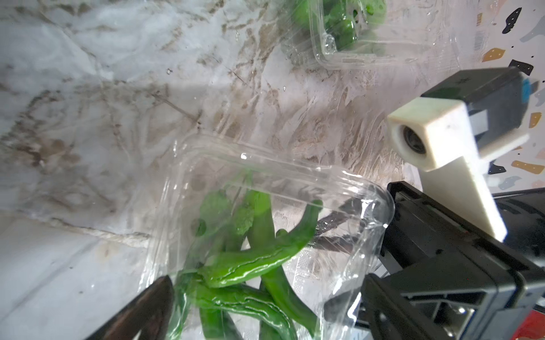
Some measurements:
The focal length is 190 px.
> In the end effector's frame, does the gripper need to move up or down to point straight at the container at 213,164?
up
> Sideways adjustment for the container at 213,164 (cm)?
left by 4.8
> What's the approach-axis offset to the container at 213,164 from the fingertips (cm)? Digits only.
8.7
